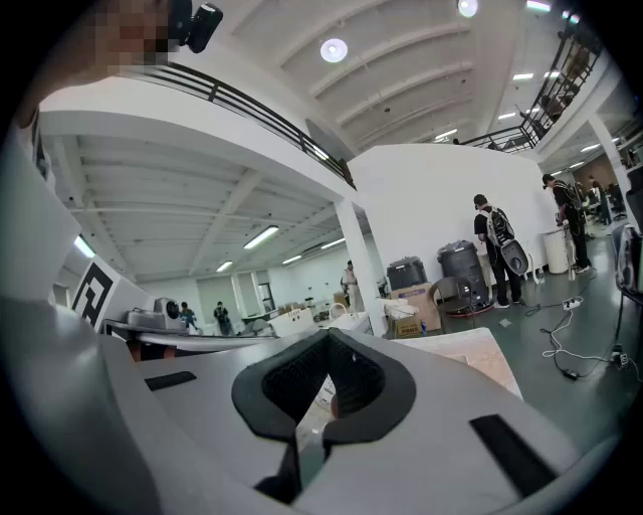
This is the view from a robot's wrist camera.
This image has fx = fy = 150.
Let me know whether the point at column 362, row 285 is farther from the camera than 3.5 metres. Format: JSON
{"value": false}
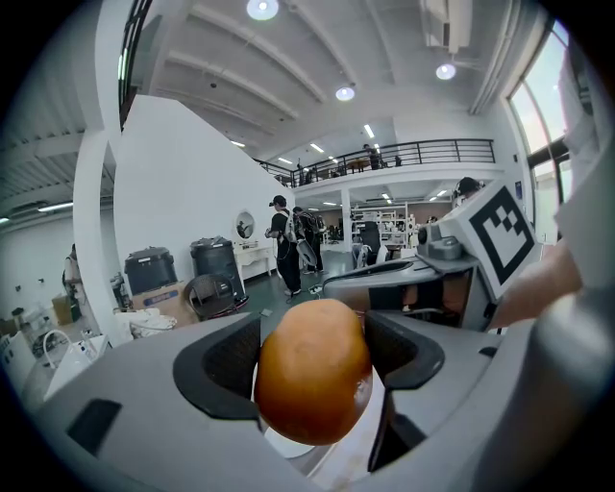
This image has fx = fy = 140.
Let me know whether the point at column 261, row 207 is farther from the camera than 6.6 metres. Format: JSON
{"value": false}
